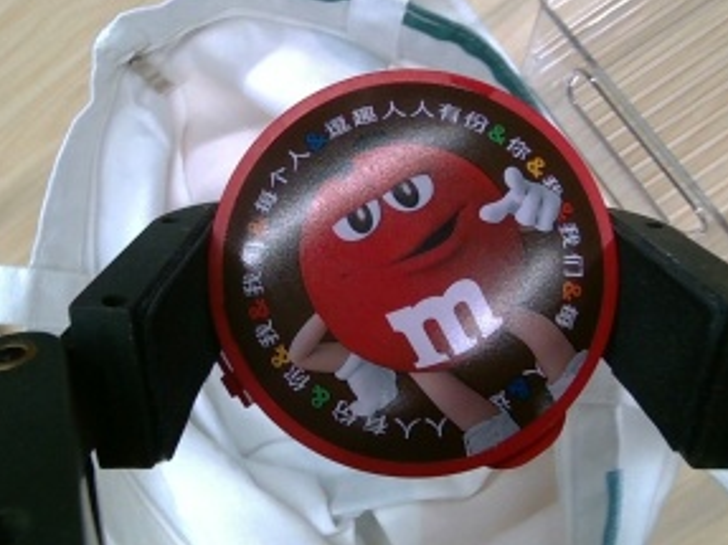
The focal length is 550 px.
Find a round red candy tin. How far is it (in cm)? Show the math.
Position in the image: (412, 252)
Edges: (211, 273), (615, 273)
Size in the image = 615 - 211 = 404 px
Physical size ≈ 6.6 cm
Distance = focal length × physical size / size in the image = 550 × 6.6 / 404 = 9.0 cm
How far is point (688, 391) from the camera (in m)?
0.076
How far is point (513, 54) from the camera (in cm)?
30.2
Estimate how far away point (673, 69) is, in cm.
28.9
